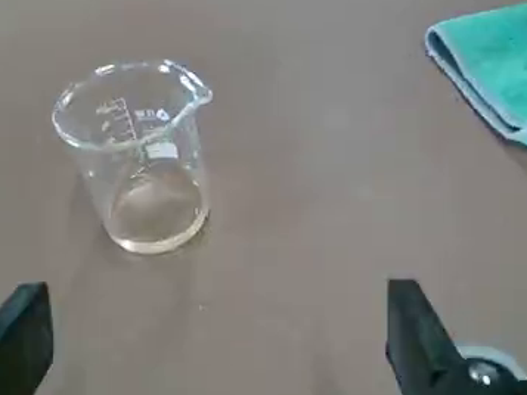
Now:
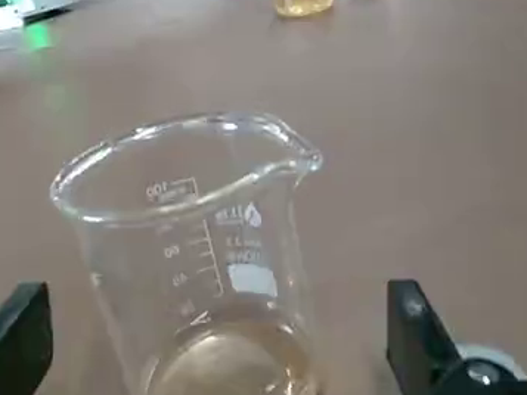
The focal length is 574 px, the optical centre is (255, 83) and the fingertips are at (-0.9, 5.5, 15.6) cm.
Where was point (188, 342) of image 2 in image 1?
[132, 185]
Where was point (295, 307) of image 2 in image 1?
[202, 166]
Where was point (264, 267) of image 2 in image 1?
[173, 143]
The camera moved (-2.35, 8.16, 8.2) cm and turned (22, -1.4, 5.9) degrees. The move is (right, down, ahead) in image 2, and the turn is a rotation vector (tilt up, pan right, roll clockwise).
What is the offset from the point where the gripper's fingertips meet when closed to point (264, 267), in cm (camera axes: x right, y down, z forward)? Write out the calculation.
Same point in image 1: (173, 143)
Lens distortion: small
Corrected for the turn = (173, 143) rotated by (-22, 1.4, -5.9) degrees = (198, 396)
Disparity in y = 396 - 267 = 129 px
Pixels from centre = 396 - 83 = 313 px
Depth = (focal length * move down - pixels from centre * move ahead) / disparity = (574 * 8.16 - 313 * 8.2) / 129 = (4683.84 - 2566.6) / 129 = 2117.24 / 129 = 16.4 cm
Right of the camera = (x - centre x) * depth / focal length = (264 - 255) * 16.4 / 574 = 0.3 cm
Down from the camera = (y - centre y) * depth / focal length = (267 - 83) * 16.4 / 574 = 5.3 cm
Offset = (right, down, depth) - fingertips = (0.3, 5.3, 16.4) - (-0.9, 5.5, 15.6) = (1.2, -0.2, 0.8) cm
Between the fingers? maybe
